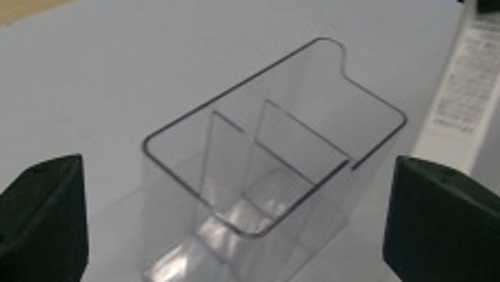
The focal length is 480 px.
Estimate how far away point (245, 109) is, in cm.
23.1
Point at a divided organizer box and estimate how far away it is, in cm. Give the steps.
Position in the image: (261, 165)
Endpoints: (146, 280), (347, 80)
Span in the image = √((347 - 146)² + (280 - 80)²) = 284 px
Actual span ≈ 14.9 cm
Distance = focal length · actual span / span in the image = 480 · 14.9 / 284 = 25.2 cm
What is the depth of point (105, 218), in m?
0.287
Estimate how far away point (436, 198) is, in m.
0.088
